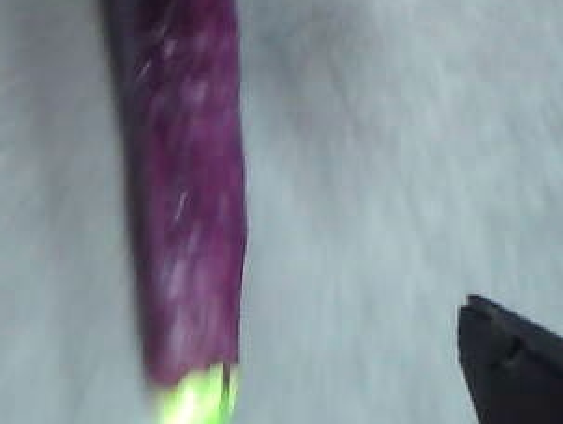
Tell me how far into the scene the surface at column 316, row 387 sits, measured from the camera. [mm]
284 mm
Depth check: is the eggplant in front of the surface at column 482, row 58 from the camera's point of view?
yes
